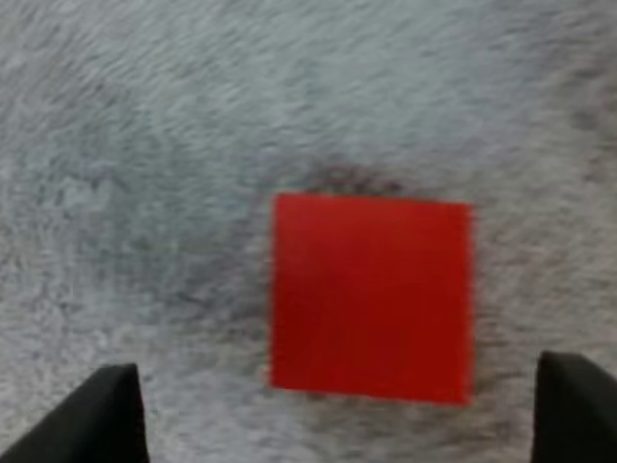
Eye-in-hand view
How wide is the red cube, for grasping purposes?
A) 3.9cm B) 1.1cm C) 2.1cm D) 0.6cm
A
